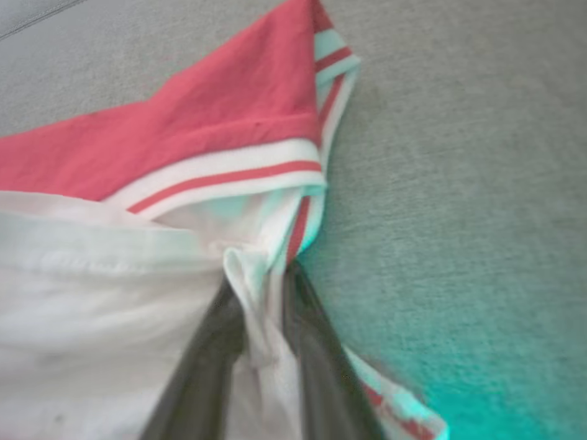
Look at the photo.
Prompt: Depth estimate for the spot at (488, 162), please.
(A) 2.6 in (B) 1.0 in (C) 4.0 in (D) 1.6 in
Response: C

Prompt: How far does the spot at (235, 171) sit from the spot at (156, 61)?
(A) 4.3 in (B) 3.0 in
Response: A

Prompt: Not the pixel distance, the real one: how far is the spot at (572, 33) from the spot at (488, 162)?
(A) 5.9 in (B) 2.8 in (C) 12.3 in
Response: B

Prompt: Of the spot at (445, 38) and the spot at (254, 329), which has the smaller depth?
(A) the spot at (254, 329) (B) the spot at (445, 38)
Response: A

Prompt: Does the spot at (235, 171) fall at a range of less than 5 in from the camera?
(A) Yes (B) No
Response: A

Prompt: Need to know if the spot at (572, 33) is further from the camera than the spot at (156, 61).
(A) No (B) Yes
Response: A

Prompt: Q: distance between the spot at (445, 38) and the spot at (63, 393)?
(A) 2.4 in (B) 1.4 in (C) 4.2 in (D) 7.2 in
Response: D

